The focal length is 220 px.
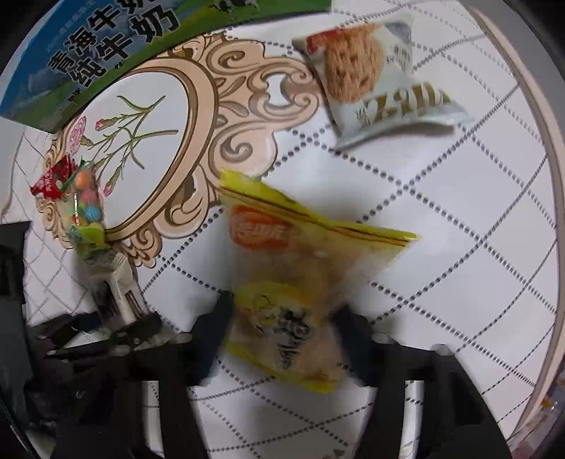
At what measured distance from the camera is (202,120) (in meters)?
0.11

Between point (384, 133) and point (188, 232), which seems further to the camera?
point (188, 232)

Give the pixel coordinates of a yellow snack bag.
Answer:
(296, 282)

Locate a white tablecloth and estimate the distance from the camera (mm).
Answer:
(441, 219), 92 mm

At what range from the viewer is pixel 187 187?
0.376 ft

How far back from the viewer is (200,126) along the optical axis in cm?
10.7

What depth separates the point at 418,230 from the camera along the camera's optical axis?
9.6cm

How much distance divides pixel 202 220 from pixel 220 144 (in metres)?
0.04

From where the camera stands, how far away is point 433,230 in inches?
3.70

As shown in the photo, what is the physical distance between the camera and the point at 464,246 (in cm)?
8.9

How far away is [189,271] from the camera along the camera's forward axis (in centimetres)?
12.4

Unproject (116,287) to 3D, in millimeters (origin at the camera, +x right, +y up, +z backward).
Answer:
(-119, -35, -121)

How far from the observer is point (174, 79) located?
0.345ft

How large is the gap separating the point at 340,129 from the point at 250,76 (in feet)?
0.20

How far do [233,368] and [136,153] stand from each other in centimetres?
16.2

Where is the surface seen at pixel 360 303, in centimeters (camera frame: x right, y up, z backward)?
(4.2, -3.4, -10.8)

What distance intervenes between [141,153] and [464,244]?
0.21m

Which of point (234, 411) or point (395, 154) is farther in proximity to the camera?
point (234, 411)
